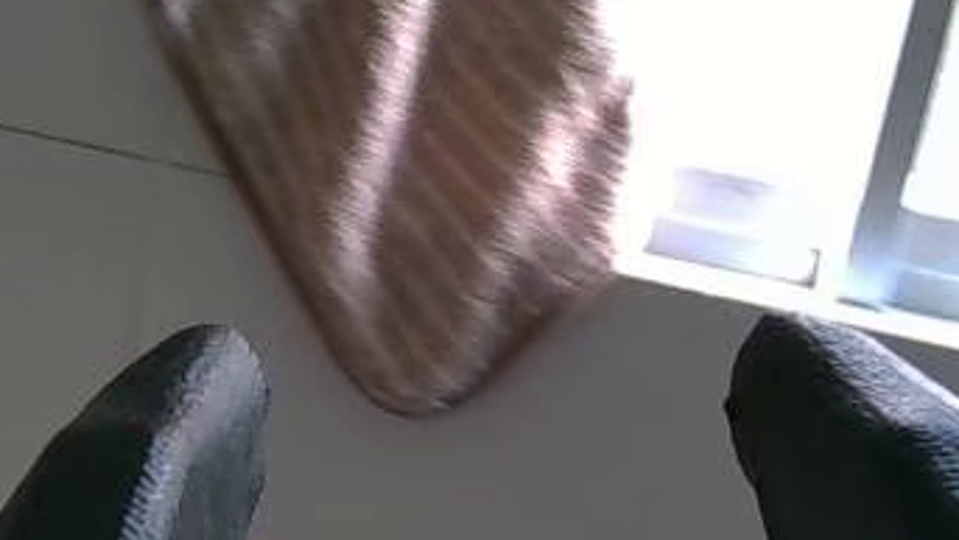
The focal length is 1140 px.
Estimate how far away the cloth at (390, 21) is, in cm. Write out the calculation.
Physical size: about 15.8 cm
Edge pixels: (160, 38), (609, 5)
Apparent size = sqrt((609 - 160)^2 + (38 - 5)^2) = 450 px
Distance = focal length * physical size / apparent size = 1140 * 15.8 / 450 = 40.0 cm
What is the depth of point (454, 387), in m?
0.382
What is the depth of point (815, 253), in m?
0.443
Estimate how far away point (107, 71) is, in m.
0.417
